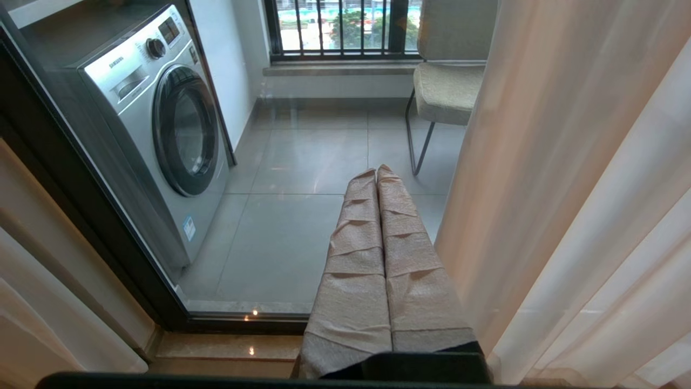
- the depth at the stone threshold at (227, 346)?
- 108.6 cm
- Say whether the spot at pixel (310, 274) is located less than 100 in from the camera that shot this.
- yes
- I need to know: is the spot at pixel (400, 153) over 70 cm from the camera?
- yes
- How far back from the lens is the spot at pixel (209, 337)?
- 110.7 cm
